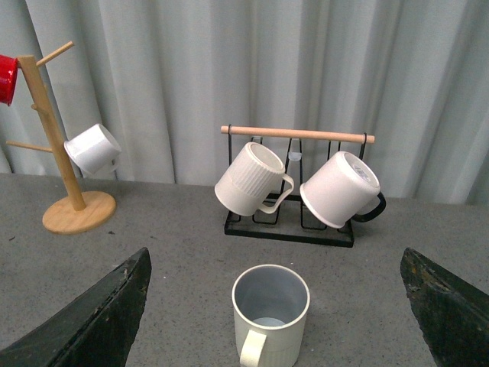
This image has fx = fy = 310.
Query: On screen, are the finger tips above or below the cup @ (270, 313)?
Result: above
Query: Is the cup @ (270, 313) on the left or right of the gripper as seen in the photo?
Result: right
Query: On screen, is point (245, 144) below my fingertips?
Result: no
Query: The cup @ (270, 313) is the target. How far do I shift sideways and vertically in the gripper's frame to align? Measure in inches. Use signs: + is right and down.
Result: (1.0, 10.7)
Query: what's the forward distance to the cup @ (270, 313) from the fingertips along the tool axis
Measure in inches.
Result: 7.3
